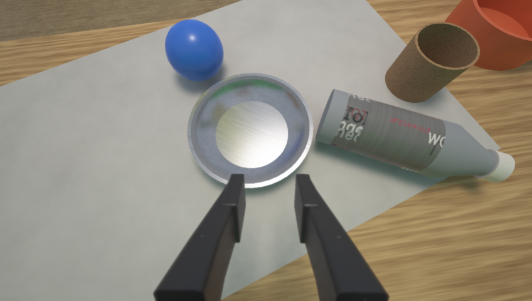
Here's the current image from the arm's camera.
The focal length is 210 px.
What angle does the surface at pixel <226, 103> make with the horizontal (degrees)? 31°.
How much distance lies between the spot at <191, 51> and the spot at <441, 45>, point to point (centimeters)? 28.5 centimeters.
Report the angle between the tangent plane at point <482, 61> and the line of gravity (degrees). 2°.
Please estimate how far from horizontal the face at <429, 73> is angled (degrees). 90°.
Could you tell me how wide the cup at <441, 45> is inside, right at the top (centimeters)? 5.8 centimeters.
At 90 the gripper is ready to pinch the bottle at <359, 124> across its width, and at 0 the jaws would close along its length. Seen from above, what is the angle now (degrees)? 20°.
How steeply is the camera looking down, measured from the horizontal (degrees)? 71°.
